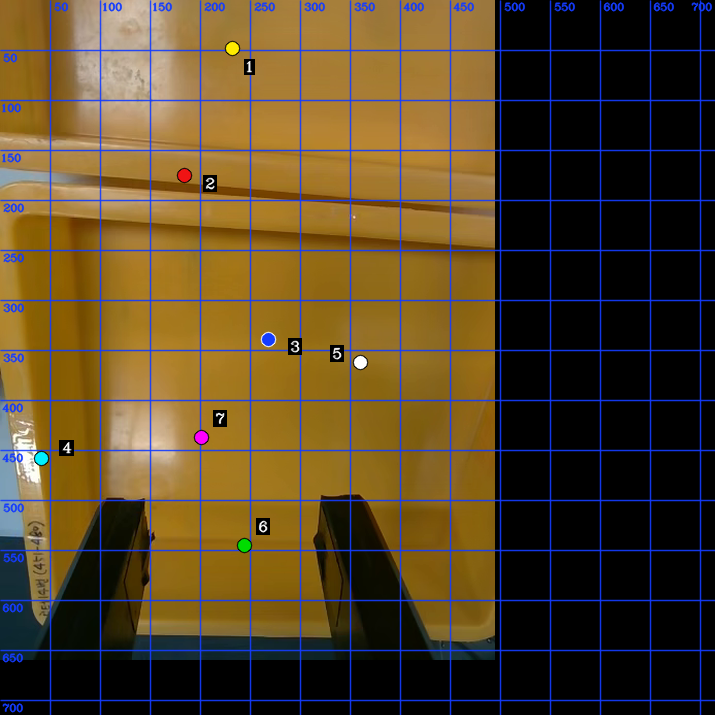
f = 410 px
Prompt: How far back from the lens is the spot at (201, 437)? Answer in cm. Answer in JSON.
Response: {"value_cm": 30.9}

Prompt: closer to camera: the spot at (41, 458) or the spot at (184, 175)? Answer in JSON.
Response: {"value": "spot at (184, 175)"}

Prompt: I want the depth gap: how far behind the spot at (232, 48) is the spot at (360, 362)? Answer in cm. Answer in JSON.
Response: {"value_cm": 6.8}

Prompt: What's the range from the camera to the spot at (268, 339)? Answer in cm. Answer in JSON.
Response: {"value_cm": 28.2}

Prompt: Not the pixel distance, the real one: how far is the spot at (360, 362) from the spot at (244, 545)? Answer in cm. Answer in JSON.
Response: {"value_cm": 19.0}

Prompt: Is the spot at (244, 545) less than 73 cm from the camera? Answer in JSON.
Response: {"value": true}

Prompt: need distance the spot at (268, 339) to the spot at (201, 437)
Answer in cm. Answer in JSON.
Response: {"value_cm": 9.4}

